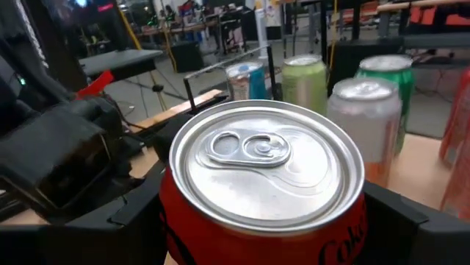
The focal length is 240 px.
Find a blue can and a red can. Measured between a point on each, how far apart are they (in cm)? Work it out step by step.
Blue can: pixel (245, 73), depth ~ 31.8 cm
Red can: pixel (261, 196), depth ~ 6.3 cm
Difference in the image plane ~ 9.8 cm
Depth difference = 31.8 - 6.3 = 25.5 cm
Total distance = sqrt(difference in the image plane**2 + depth difference**2) = sqrt(9.8**2 + 25.5**2) = 27.3 cm
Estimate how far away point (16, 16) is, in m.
0.237
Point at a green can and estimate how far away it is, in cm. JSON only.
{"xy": [389, 67], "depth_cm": 25.4}
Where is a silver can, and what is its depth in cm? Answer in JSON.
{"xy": [364, 102], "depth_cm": 21.4}
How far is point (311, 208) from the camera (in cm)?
6.1
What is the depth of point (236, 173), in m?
0.069
